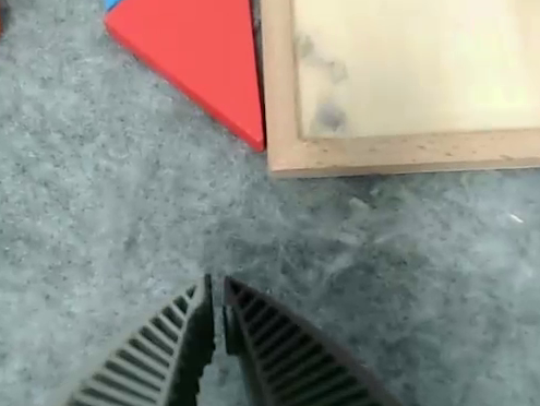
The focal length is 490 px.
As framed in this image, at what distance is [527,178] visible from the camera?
0.139 m

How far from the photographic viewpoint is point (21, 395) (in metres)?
0.137

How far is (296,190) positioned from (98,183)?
0.197 feet

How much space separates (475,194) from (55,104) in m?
0.128

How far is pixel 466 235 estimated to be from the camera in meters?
0.138

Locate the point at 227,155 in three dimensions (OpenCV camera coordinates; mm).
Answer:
(-13, -14, 150)

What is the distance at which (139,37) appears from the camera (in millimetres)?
150

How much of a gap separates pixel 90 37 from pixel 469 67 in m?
0.117

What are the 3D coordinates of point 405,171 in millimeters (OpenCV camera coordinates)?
(38, -9, 142)

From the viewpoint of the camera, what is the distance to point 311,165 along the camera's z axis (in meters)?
0.140

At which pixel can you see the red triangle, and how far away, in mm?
(202, 46), 150 mm

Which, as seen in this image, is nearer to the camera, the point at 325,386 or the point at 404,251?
the point at 325,386

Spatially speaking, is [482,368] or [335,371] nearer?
[335,371]

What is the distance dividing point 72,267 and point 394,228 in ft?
0.309

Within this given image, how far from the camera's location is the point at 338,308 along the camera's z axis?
13.7cm

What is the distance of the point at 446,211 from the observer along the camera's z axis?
139 millimetres

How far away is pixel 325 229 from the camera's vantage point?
0.465 ft
